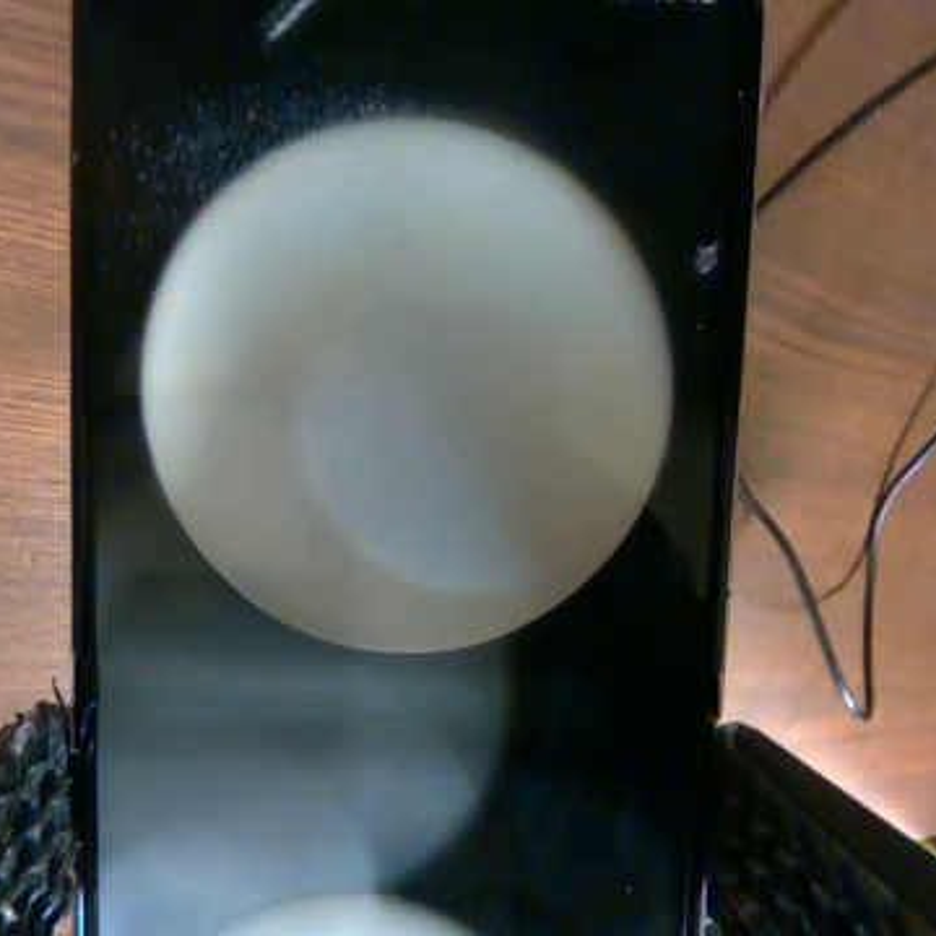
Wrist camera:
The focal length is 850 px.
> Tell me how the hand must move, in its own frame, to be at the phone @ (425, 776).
Right 0.3 centimeters, then down 0.3 centimeters, then forward 0.2 centimeters
